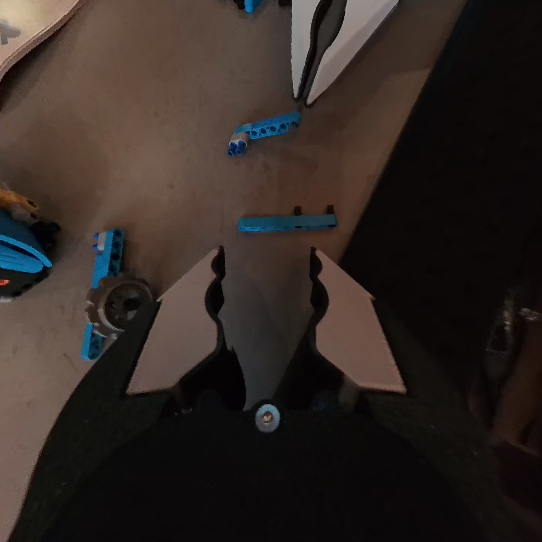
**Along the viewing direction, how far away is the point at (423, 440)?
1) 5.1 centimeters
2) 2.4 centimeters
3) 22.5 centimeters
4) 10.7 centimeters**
1

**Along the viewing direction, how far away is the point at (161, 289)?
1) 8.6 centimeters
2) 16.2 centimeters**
2

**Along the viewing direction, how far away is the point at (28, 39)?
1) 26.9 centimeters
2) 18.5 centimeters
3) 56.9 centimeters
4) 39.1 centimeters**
2

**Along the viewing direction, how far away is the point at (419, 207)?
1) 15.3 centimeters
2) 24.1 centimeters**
1

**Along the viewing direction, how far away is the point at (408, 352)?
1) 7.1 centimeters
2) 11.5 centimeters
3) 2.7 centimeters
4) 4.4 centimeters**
1

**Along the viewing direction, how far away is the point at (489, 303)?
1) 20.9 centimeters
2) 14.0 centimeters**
2

